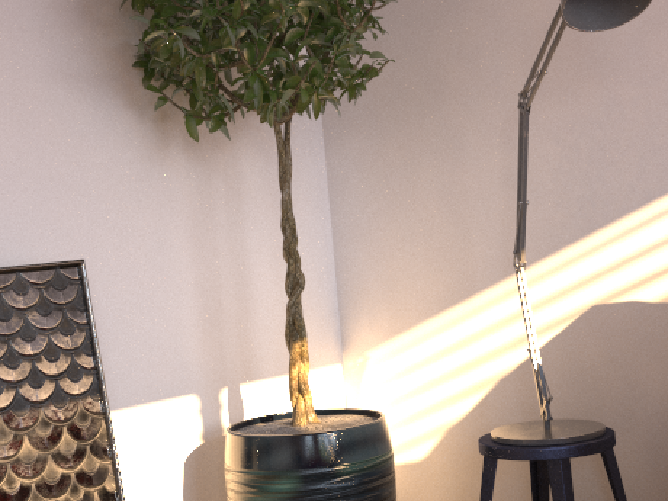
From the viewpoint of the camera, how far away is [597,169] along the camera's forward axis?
3.33 meters

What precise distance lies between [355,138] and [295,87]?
2.06 feet

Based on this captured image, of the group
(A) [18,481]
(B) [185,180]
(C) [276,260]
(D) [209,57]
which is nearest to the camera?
(A) [18,481]

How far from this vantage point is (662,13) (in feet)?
10.4

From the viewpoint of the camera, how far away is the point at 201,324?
3.56m

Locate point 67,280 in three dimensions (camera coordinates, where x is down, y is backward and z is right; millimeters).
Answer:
(72, -3035, -630)

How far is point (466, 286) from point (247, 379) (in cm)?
68

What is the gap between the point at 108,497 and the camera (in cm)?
301

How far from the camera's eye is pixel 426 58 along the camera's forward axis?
368 centimetres

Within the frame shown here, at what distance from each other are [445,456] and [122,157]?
4.17ft

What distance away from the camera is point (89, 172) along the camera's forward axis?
3.30 metres

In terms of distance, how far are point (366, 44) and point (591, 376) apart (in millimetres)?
1191

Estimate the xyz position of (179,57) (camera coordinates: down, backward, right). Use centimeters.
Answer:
(-47, -314, -38)

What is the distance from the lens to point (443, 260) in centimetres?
369

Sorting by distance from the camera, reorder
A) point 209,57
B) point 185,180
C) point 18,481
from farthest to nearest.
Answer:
point 185,180 → point 209,57 → point 18,481

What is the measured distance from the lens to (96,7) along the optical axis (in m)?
3.35

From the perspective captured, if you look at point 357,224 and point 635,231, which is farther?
point 357,224

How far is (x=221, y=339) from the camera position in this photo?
3611 millimetres

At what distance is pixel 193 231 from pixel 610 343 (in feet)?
3.82

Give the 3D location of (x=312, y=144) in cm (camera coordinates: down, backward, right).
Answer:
(-32, -393, -6)

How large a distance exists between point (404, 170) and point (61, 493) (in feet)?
4.64

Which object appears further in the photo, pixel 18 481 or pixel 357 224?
pixel 357 224

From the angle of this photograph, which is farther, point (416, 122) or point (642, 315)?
point (416, 122)
